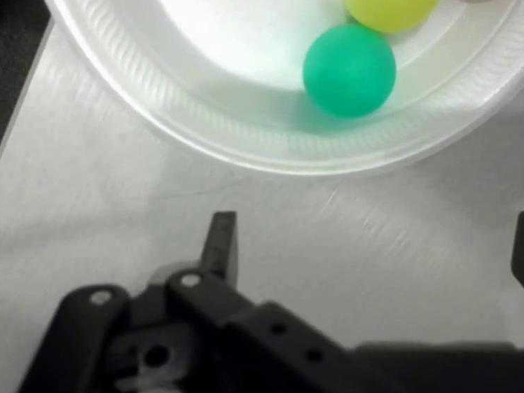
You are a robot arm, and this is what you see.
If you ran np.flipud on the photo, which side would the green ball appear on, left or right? right
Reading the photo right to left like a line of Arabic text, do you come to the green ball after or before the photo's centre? before
